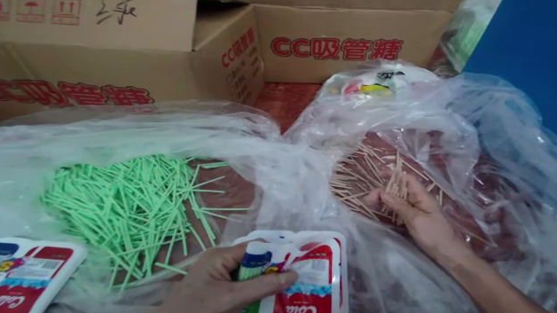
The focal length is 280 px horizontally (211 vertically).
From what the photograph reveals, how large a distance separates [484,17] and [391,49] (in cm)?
19.8

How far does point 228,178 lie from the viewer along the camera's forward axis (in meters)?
0.503

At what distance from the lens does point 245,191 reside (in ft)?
1.643

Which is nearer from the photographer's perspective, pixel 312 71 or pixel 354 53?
pixel 354 53

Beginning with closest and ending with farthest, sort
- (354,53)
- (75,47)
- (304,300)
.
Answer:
(304,300)
(75,47)
(354,53)

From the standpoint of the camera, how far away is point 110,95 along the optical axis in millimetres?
457

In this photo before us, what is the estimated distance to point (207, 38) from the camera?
37.8 cm

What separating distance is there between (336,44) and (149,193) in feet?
1.724

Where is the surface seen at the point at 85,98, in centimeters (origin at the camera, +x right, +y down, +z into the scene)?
(-30.3, -12.6, 47.4)

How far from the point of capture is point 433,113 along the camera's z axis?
1.294 ft

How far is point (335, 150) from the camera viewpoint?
0.437m

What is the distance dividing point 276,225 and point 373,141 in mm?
288

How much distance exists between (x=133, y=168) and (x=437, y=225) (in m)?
0.465

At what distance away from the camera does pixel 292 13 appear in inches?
20.32

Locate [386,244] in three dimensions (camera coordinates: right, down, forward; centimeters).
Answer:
(13.6, 14.4, 36.2)

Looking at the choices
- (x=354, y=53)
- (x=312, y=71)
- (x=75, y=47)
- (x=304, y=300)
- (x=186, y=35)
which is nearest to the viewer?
(x=304, y=300)

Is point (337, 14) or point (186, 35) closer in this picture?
point (186, 35)

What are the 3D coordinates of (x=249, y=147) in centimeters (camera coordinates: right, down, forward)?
(-4.0, -1.9, 41.0)

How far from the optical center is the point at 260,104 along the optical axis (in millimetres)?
650

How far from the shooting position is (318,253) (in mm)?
279

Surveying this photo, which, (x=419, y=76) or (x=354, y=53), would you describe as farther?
(x=354, y=53)

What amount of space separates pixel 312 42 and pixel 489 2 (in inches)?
14.98

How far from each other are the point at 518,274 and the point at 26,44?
29.14 inches
